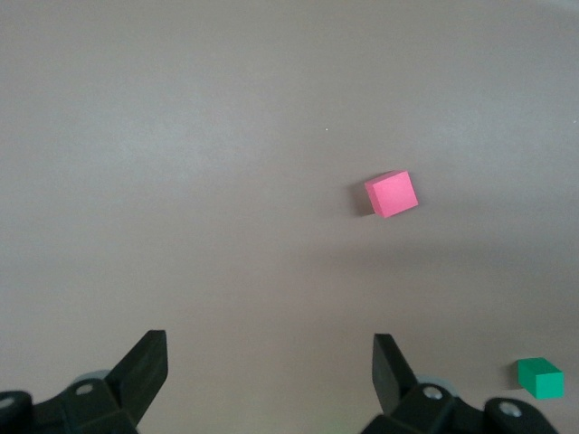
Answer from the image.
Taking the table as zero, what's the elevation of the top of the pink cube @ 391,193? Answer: 5.9 cm.
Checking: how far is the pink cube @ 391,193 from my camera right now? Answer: 56.2 cm.
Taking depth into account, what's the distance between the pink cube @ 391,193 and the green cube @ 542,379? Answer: 44.2 cm.
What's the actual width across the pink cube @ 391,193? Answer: 7.0 cm.
